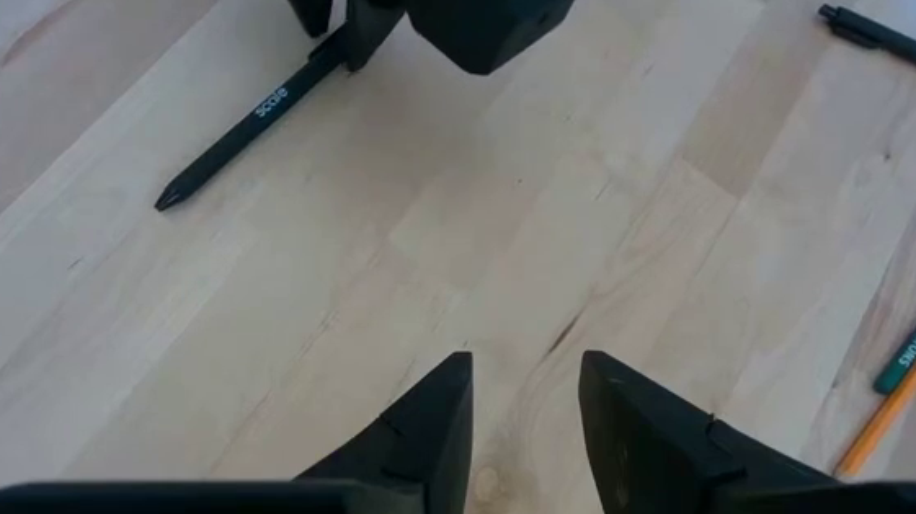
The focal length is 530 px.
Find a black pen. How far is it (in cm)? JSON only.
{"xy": [329, 56], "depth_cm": 26.6}
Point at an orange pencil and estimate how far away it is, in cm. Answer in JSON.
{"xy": [866, 443], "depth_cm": 27.8}
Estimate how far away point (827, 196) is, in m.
0.304
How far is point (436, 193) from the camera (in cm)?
26.5
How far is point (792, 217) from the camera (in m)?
0.298
